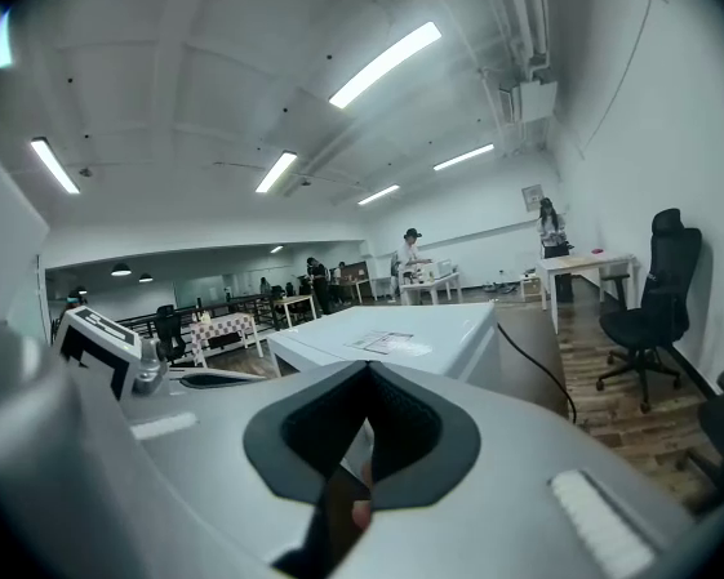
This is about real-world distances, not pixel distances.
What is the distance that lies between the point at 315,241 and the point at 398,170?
2.804 m

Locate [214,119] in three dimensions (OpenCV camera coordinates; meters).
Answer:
(-2.206, -2.396, 1.830)

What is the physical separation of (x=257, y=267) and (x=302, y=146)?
141.94 inches

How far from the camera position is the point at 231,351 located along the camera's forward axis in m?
3.498

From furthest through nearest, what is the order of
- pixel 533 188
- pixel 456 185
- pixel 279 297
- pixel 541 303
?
pixel 279 297, pixel 456 185, pixel 533 188, pixel 541 303

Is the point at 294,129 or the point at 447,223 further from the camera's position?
the point at 447,223

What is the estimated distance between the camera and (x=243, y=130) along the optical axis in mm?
2236

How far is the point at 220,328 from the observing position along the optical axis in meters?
2.567

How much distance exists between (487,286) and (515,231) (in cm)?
149.1

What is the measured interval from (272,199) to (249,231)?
3.305ft

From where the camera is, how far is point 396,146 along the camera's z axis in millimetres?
3232

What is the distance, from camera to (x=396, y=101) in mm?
2044

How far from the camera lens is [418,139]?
3.048m

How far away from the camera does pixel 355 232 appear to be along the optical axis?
19.531ft

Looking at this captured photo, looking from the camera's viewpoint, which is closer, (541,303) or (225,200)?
(541,303)

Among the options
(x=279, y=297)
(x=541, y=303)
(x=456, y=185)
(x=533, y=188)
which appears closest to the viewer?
(x=541, y=303)

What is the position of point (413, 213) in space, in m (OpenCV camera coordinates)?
(1.463, -2.148, 5.146)

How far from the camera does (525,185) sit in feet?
10.522

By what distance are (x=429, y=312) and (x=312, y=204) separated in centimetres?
535.0

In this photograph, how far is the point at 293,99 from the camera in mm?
1921

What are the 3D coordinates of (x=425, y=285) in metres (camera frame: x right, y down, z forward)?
(0.856, -0.044, 2.567)

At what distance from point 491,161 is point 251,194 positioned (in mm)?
5711

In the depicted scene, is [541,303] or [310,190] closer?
[541,303]
